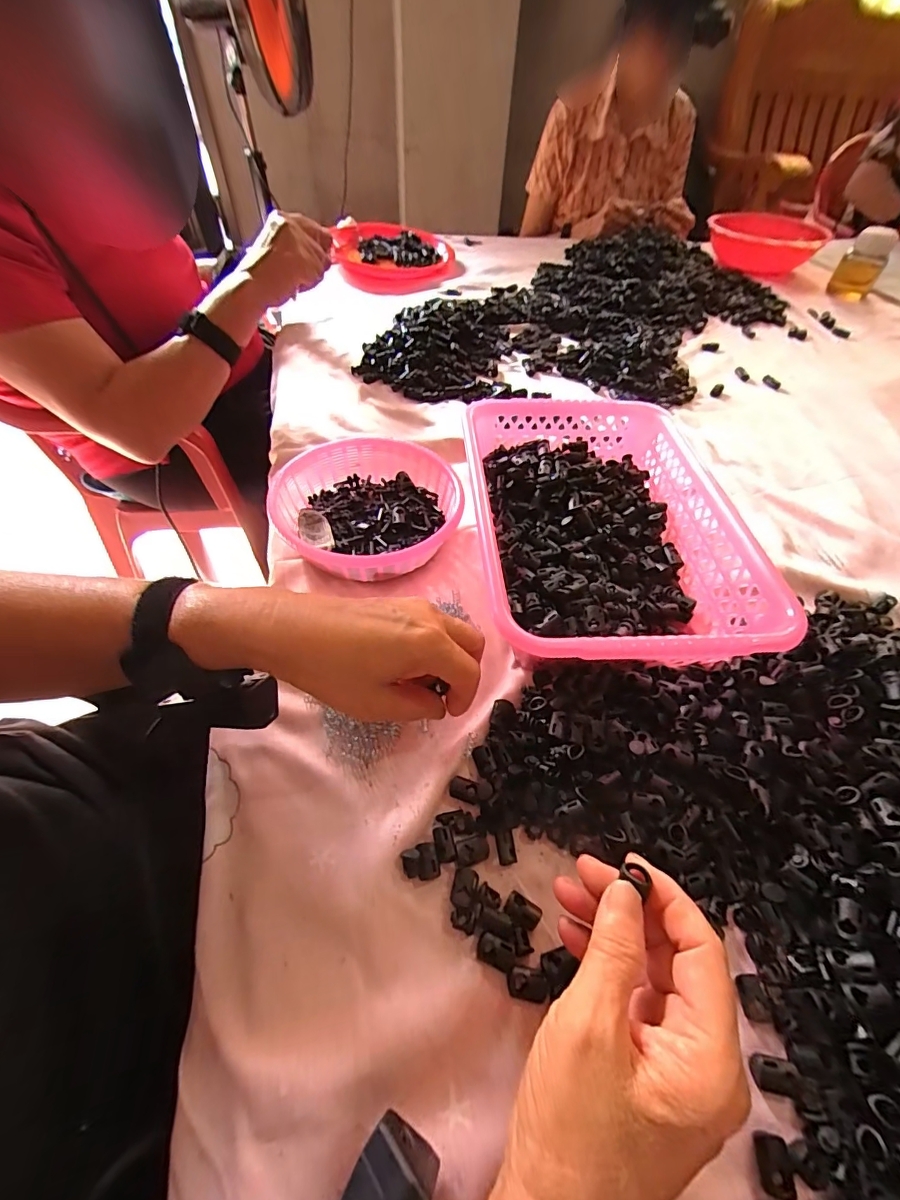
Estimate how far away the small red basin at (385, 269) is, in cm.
88.2
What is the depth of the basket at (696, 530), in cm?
41.8
